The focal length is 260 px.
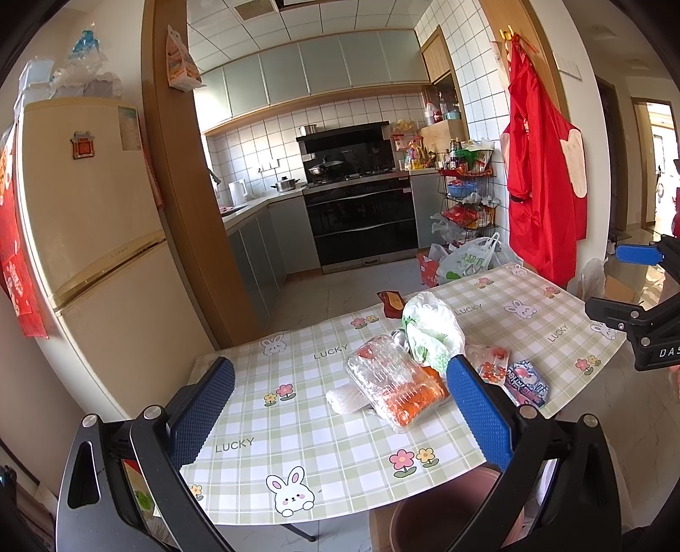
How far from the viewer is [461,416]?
407 mm

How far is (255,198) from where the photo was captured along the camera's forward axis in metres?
2.58

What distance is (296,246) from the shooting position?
2302 mm

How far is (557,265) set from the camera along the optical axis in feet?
2.51

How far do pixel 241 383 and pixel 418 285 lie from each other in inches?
61.29

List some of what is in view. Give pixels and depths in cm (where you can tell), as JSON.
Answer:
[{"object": "silver-red snack packet", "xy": [527, 384], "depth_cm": 39.0}, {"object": "clear plastic clamshell", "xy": [395, 381]}, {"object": "checked cloth", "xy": [297, 425], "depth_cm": 47.6}, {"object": "cream fridge", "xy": [93, 212]}, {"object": "white foam net", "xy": [347, 399]}, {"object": "brown bin", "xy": [441, 509]}]

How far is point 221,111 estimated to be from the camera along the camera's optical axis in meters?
1.93

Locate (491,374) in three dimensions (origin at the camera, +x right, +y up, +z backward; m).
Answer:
(0.307, -0.183, -0.434)

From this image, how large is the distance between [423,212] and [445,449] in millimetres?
2064

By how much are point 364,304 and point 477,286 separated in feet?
3.53

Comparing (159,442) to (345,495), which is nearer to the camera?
(159,442)

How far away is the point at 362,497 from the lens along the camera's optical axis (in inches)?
12.21

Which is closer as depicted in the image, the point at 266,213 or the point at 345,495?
the point at 345,495

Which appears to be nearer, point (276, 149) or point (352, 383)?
point (352, 383)

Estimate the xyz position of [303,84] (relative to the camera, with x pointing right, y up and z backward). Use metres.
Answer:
(-0.313, 1.800, -1.863)

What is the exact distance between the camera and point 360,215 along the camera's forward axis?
220.0cm

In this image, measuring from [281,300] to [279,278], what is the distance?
188 millimetres

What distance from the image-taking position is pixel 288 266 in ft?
7.81
